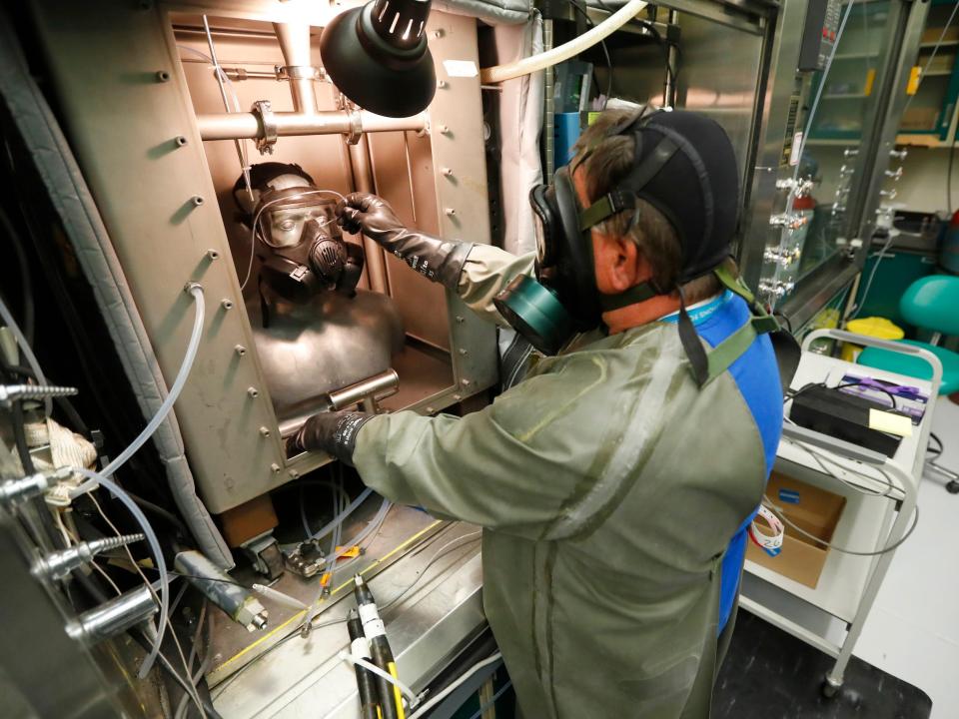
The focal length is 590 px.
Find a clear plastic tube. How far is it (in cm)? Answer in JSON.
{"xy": [154, 549], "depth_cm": 78.8}
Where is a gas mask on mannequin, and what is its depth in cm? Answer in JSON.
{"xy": [298, 235], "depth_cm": 121.6}
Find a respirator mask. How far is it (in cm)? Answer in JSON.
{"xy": [691, 210], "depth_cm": 86.1}
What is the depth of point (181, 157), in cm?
88.4
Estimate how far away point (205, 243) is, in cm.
93.8
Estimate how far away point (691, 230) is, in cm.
87.2
